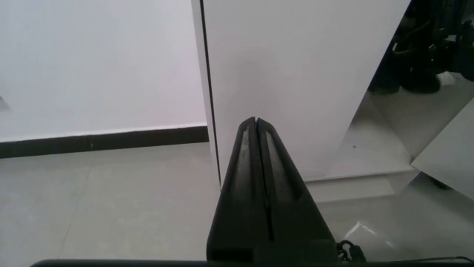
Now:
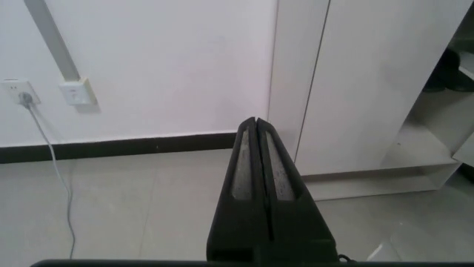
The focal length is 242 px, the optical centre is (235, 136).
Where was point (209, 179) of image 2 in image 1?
[143, 182]
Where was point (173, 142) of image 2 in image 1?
[106, 140]
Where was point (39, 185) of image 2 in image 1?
out of view
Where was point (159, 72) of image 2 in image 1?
[67, 63]
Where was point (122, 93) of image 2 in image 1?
[30, 87]
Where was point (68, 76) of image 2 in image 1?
out of view
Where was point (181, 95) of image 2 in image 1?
[101, 89]
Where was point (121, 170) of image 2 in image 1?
[50, 170]
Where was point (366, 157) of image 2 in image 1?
[304, 168]
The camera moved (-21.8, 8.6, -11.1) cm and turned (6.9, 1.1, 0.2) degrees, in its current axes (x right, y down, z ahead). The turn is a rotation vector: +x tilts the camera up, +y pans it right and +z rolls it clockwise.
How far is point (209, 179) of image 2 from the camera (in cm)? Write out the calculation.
In image 1: (143, 182)
Lens distortion: small
Without the rotation = (143, 182) rotated by (-6.9, -1.1, -0.2) degrees = (135, 214)
Parallax in x = 135 - 209 = -74 px
Pixels from centre = 135 - 235 = -100 px
Depth = (focal length * move right - pixels from centre * move ahead) / parallax = (242 * (-21.8) - (-100) * (-11.1)) / (-74) = (-5275.6 - 1110) / (-74) = -6385.6 / (-74) = 86.3 cm
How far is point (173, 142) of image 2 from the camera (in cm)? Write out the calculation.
In image 1: (106, 140)
Lens distortion: small
Without the rotation = (106, 140) rotated by (-6.9, -1.1, -0.2) degrees = (99, 170)
Parallax in x = 99 - 173 = -74 px
Pixels from centre = 99 - 235 = -136 px
Depth = (focal length * move right - pixels from centre * move ahead) / parallax = (242 * (-21.8) - (-136) * (-11.1)) / (-74) = (-5275.6 - 1509.6) / (-74) = -6785.2 / (-74) = 91.7 cm
